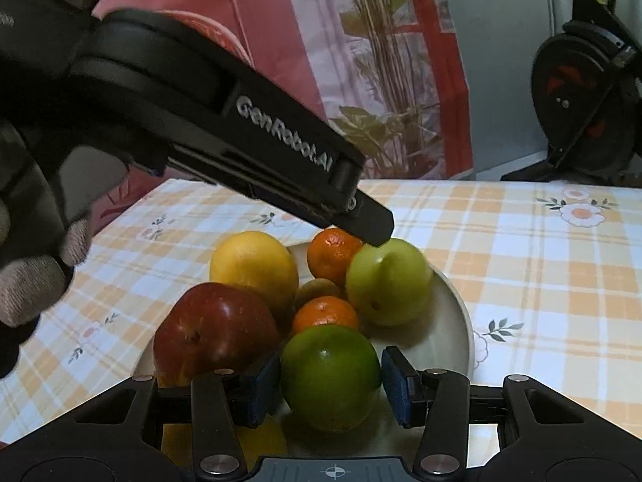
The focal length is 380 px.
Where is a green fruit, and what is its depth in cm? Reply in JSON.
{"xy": [329, 363], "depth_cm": 12.4}
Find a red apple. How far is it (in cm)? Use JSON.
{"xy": [218, 327], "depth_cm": 16.4}
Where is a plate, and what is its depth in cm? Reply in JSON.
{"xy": [438, 338], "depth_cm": 18.7}
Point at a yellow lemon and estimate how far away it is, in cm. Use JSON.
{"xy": [251, 259], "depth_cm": 21.7}
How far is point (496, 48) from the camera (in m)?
1.051
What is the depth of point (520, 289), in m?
0.209
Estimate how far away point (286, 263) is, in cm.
22.3
